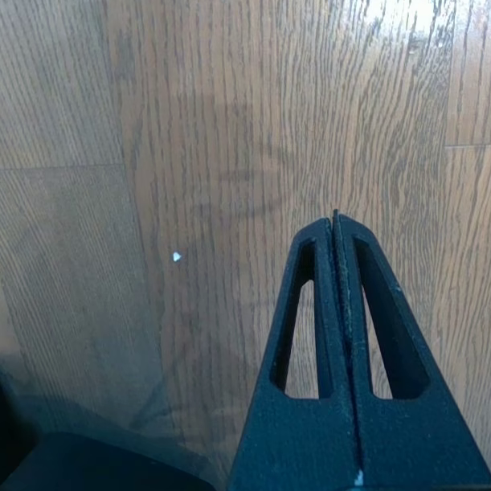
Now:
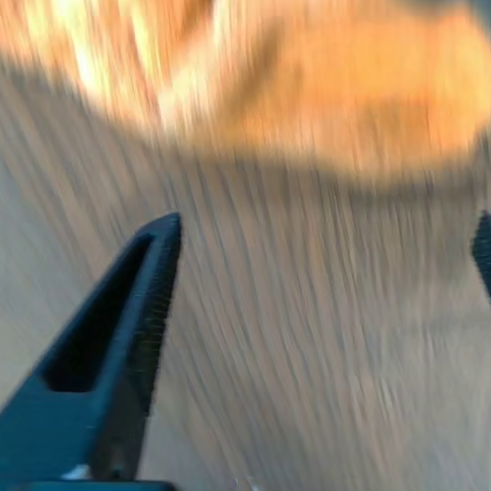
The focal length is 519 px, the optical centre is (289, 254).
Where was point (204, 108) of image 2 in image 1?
out of view
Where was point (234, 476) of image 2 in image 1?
[171, 213]
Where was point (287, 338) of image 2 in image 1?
[239, 55]
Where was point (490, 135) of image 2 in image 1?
out of view
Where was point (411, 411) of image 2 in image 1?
[314, 142]
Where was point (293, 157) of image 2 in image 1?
out of view
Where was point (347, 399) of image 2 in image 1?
[271, 124]
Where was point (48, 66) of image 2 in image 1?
out of view
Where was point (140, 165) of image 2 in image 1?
out of view
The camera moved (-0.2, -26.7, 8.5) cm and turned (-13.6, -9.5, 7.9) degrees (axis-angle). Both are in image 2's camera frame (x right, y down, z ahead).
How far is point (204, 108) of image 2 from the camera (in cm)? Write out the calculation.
In image 1: out of view, so can't triangulate
Depth ≈ 16.7 cm
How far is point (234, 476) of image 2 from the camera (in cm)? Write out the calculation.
In image 1: (171, 213)
Lens distortion: small
With the camera's turn undone = (171, 213) rotated by (13.6, 9.5, -7.9) degrees = (243, 98)
Shift in y = 98 - 476 = -378 px
Pixels from centre = 98 - 254 = -156 px
Depth = (focal length × move down - pixels from centre × move ahead) / shift = (519 × (-26.7) - (-156) × 8.5) / (-378) = (-13857.3 - (-1326)) / (-378) = -12531.3 / (-378) = 33.2 cm
